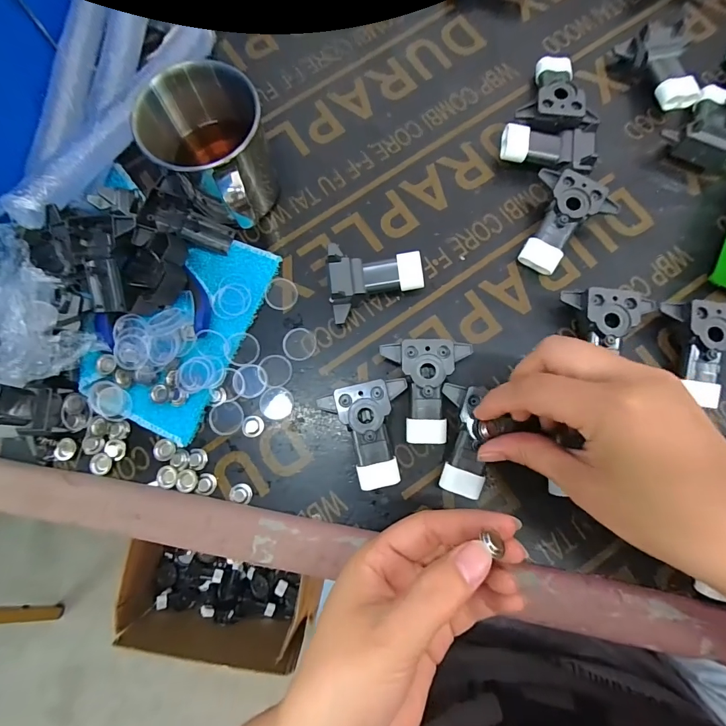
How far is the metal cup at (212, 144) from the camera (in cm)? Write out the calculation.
Opposite edges: (151, 80), (275, 204)
True size ≈ 11.7 cm
Size in the image = √((275 - 151)² + (204 - 80)²) = 175 px
Focal length ≈ 390 px
Depth = focal length · true size / size in the image = 390 · 11.7 / 175 = 26.1 cm
